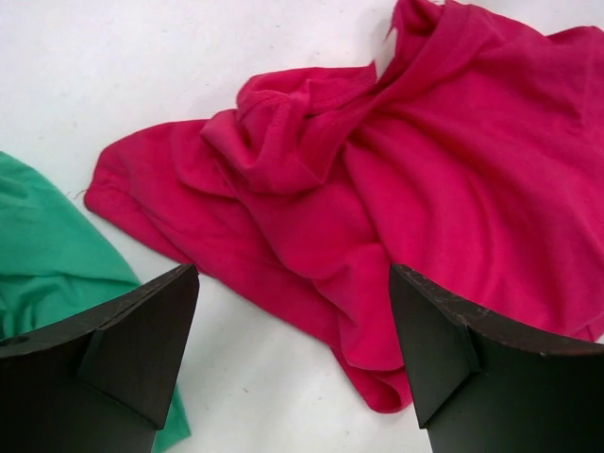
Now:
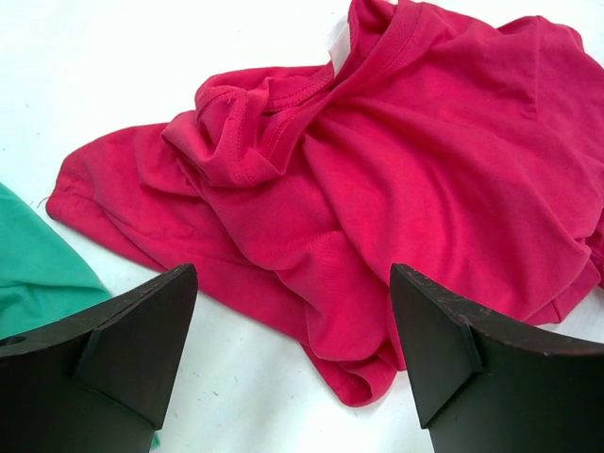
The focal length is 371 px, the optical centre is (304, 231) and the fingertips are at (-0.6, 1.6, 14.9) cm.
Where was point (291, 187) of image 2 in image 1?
[330, 195]
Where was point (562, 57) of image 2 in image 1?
out of view
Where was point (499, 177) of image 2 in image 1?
[541, 197]
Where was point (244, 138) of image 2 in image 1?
[284, 144]
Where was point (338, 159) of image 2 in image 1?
[378, 169]
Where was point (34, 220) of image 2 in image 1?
[71, 211]
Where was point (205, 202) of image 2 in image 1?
[241, 203]
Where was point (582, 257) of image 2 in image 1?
out of view
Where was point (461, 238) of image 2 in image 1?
[499, 257]
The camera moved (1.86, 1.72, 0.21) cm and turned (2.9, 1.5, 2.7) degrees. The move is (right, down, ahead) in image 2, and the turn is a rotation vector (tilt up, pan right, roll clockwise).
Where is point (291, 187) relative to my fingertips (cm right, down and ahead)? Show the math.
Match in image 1: (330, 195)
Lens distortion: small
Corrected for the turn = (330, 195) rotated by (-2.9, -1.5, -2.7) degrees = (319, 213)
Shift in x = 319 - 291 = 28 px
Pixels from centre = 319 - 304 = 15 px
Depth = (focal length · move right - pixels from centre · move ahead) / shift = (371 · 1.86 - 15 · 0.21) / 28 = (690.06 - 3.15) / 28 = 686.91 / 28 = 24.5 cm
Right of the camera = (x - centre x) · depth / focal length = (291 - 304) · 24.5 / 371 = -0.9 cm
Down from the camera = (y - centre y) · depth / focal length = (187 - 231) · 24.5 / 371 = -2.9 cm
Offset = (right, down, depth) - fingertips = (-0.9, -2.9, 24.5) - (-0.6, 1.6, 14.9) = (-0.3, -4.5, 9.6) cm
Between the fingers? no
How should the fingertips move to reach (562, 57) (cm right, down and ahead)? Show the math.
Match in image 1: out of view, so can't triangulate
Depth by eye ≈ 26.0 cm
Right of the camera ≈ 18.4 cm
Down from the camera ≈ -12.4 cm
Offset = (right, down, depth) - fingertips = (18.4, -12.4, 26.0) - (-0.6, 1.6, 14.9) = (19.0, -14.0, 11.1) cm
Between the fingers? no
